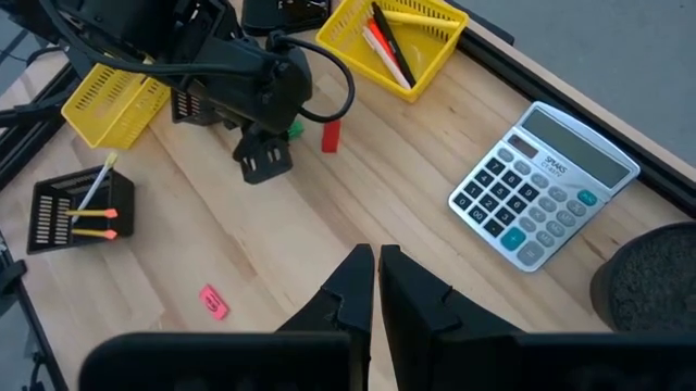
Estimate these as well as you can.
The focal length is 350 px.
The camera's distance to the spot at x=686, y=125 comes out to 1048 mm.
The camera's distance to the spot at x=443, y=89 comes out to 441 mm.
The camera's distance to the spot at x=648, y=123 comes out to 1077 mm.
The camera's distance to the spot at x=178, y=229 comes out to 511 mm.
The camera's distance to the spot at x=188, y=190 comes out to 521 mm.
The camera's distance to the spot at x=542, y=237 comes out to 358 mm.
